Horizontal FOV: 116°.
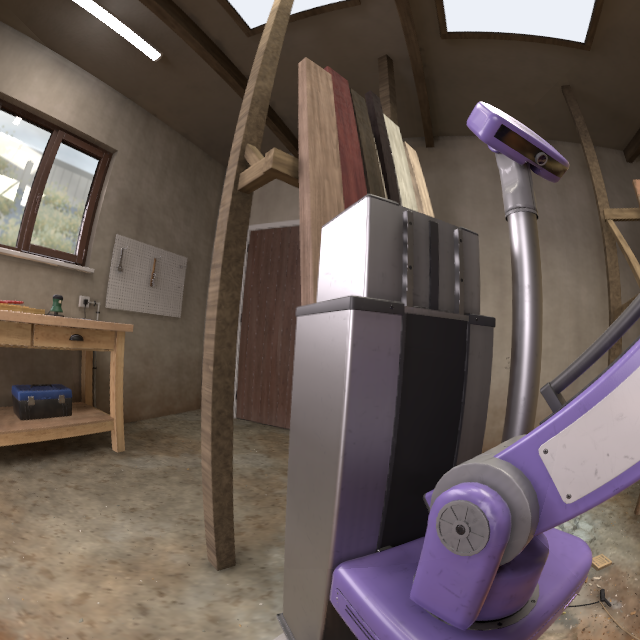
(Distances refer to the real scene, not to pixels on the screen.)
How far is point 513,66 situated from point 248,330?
3.35m

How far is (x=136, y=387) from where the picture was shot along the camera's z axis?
2498mm

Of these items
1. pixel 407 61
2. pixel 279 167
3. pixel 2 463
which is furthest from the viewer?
pixel 407 61

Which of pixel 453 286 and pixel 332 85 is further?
pixel 332 85

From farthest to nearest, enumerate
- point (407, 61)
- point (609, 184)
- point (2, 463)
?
point (609, 184) > point (407, 61) > point (2, 463)

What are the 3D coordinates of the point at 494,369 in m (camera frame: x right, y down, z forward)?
(1.411, 0.400, 2.281)

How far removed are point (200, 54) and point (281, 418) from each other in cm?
315.4

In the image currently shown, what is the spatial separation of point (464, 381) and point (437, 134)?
9.852 feet

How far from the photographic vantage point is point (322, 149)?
0.88 metres

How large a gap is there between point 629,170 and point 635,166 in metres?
0.13

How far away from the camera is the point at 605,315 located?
6.309 feet

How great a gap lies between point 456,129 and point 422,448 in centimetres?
305.6

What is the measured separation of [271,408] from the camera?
2.98m

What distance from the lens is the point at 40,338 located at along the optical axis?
125.7cm

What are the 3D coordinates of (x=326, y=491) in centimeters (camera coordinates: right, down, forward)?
(0.8, 21.3, 35.5)

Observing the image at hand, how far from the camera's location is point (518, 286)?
0.42 m

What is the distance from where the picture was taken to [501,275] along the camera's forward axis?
2.32 m

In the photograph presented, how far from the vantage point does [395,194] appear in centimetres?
117.2

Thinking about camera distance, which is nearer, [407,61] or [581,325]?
[407,61]

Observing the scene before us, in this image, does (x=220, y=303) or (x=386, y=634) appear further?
(x=220, y=303)

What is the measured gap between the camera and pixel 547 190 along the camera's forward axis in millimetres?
2177

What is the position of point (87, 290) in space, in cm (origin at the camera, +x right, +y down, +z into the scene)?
(-182.0, -23.1, 201.5)

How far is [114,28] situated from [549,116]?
3.49 meters
